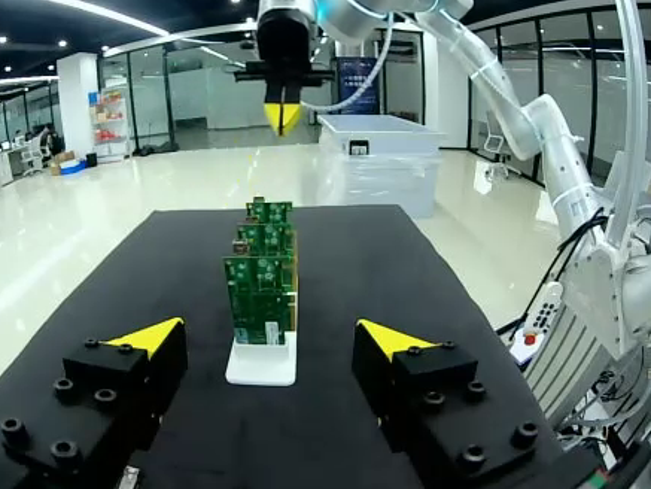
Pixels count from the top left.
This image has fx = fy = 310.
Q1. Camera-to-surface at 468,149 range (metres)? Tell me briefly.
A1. About 5.57 m from the camera.

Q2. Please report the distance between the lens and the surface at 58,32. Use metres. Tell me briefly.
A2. Maybe 2.69 m.

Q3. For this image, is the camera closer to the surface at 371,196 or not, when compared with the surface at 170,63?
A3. yes

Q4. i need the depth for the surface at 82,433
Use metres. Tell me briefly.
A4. About 0.04 m.

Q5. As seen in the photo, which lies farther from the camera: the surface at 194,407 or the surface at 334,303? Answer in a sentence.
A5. That would be the surface at 334,303.

